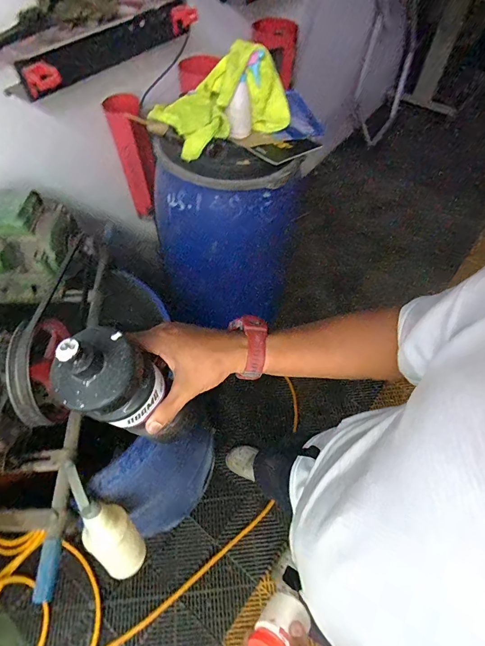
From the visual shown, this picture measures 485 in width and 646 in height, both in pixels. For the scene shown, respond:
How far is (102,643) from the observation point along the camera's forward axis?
1144mm

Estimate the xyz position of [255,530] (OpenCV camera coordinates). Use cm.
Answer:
(4.8, 78.1, 133.4)

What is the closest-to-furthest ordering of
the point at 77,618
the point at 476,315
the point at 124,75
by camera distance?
the point at 476,315, the point at 124,75, the point at 77,618

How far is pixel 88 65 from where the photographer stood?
90.6 centimetres

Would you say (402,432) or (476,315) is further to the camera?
(402,432)

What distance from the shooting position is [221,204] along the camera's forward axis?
982 mm

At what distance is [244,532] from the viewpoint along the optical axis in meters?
1.331

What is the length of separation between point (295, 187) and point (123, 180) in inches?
23.50

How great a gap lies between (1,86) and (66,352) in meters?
0.901

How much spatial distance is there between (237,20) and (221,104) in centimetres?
70.5

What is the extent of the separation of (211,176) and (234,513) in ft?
3.973

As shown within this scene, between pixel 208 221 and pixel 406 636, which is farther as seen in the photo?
pixel 208 221

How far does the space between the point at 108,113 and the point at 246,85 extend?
0.421m

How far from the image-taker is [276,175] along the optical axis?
940 millimetres

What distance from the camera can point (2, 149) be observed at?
0.926 meters

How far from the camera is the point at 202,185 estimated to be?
94.8 centimetres

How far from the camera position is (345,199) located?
1.004 m

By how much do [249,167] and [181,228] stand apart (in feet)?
0.931

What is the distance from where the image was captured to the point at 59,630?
1154 millimetres

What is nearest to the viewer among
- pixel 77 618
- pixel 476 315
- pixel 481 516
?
pixel 481 516

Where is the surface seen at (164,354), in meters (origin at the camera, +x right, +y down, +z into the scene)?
(-0.089, 0.036, 0.403)

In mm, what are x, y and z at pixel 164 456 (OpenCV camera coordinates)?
(-307, 524, 1390)

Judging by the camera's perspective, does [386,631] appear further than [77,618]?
No
